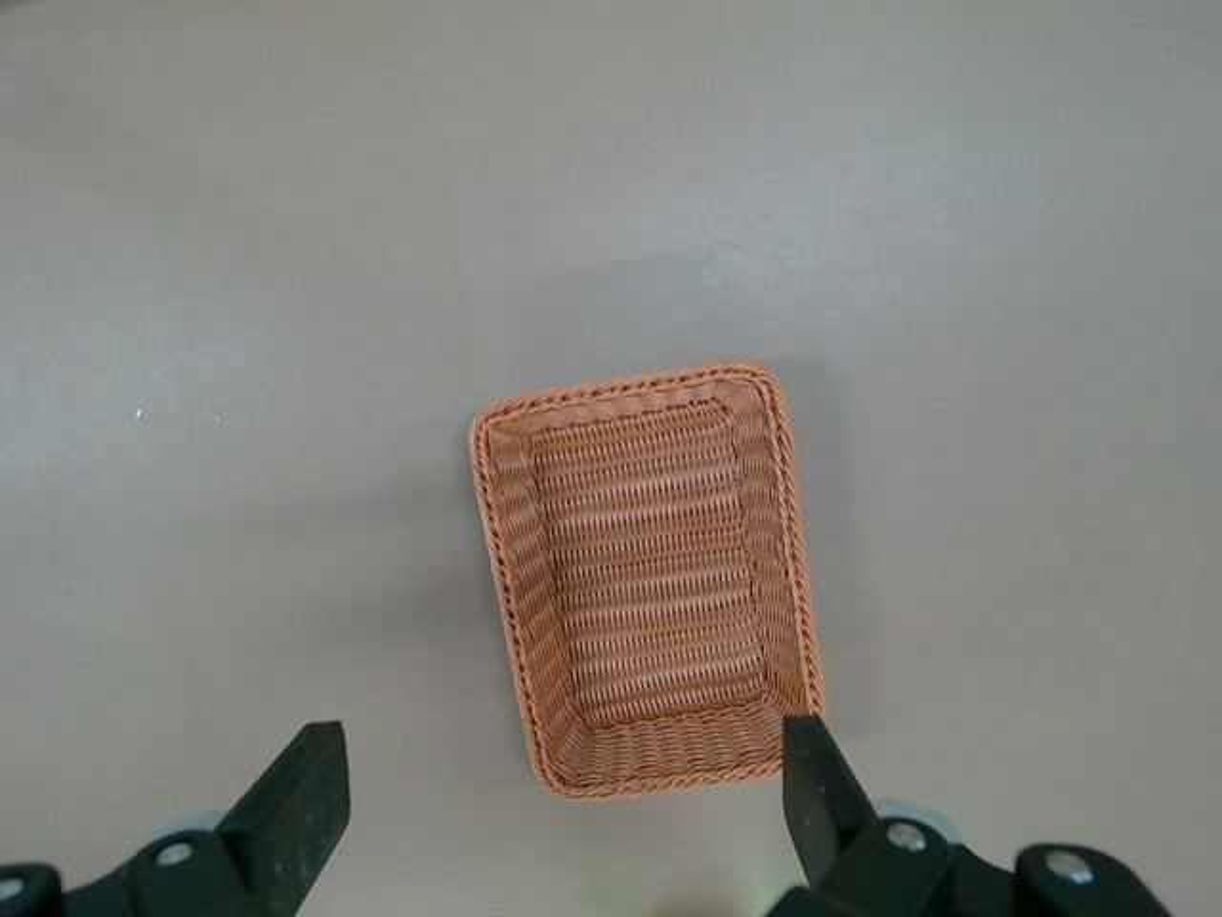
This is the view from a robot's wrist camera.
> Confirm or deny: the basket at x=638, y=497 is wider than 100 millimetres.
yes
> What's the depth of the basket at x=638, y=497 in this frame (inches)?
24.9 inches
